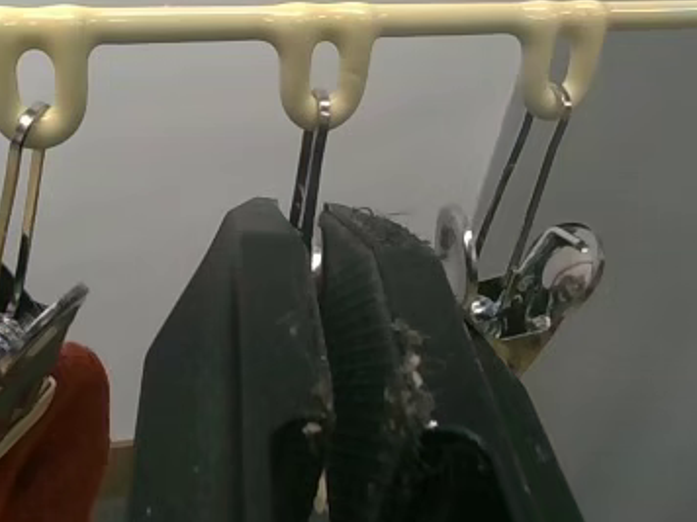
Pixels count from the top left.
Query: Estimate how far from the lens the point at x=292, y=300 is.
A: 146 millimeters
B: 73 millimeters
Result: B
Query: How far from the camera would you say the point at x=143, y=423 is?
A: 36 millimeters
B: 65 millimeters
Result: B
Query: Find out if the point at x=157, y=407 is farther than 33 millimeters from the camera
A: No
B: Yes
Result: B
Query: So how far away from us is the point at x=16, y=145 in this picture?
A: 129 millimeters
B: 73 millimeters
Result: A
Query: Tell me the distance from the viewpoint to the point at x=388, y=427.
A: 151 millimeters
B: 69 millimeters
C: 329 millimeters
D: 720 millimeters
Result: B
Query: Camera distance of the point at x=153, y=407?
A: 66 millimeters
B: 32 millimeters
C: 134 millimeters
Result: A
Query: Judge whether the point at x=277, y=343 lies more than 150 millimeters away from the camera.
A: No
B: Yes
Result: A
